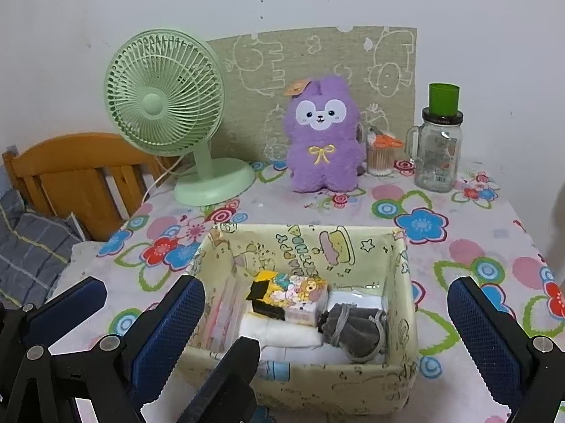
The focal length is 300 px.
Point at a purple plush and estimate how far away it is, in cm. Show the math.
Location: (323, 135)
Edge pixels: (288, 136), (356, 132)
Size in the image = √((356 - 288)² + (136 - 132)²) = 68 px
Actual size ≈ 12.3 cm
Distance from the camera = focal length · actual size / size in the image = 300 · 12.3 / 68 = 54.3 cm
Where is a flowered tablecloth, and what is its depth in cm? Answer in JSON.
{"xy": [476, 250], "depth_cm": 38.3}
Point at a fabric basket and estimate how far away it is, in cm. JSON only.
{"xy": [391, 391], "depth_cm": 17.5}
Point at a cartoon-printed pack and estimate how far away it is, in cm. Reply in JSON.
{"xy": [292, 293], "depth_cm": 28.3}
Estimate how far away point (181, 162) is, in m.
0.70
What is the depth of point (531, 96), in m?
0.54
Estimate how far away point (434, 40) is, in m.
0.52
